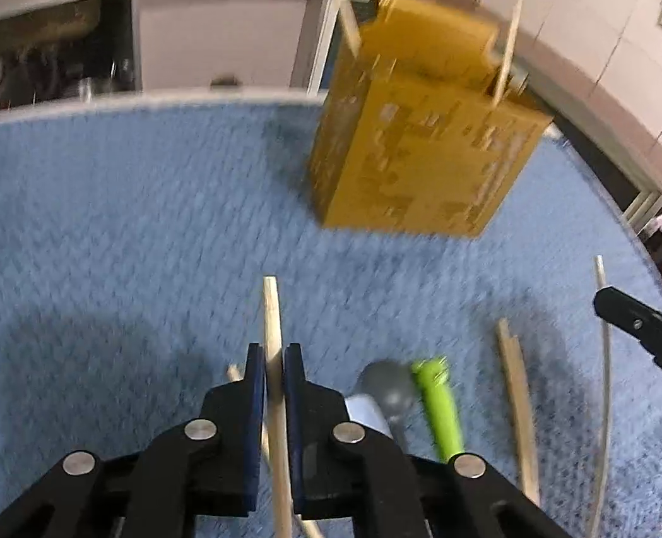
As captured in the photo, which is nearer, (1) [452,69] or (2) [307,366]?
(2) [307,366]

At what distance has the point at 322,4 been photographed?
1.02 metres

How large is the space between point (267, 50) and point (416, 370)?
1.19 meters

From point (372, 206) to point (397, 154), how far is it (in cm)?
4.9

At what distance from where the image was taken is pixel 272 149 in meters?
0.34

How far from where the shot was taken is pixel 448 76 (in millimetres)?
285

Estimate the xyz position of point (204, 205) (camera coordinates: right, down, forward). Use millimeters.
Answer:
(-94, -48, 279)

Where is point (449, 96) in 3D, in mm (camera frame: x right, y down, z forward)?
(76, -105, 217)

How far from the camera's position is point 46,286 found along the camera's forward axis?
0.667 ft

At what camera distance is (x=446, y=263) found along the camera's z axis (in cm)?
30.9

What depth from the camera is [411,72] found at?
27.7 centimetres

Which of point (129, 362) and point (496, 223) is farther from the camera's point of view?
point (496, 223)

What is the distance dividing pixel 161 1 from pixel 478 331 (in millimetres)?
1020

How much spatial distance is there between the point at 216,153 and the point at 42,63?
115.9cm

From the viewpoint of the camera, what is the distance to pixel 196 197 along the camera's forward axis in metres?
0.28

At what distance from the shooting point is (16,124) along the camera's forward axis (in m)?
0.28

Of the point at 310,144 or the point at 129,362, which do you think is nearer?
the point at 129,362
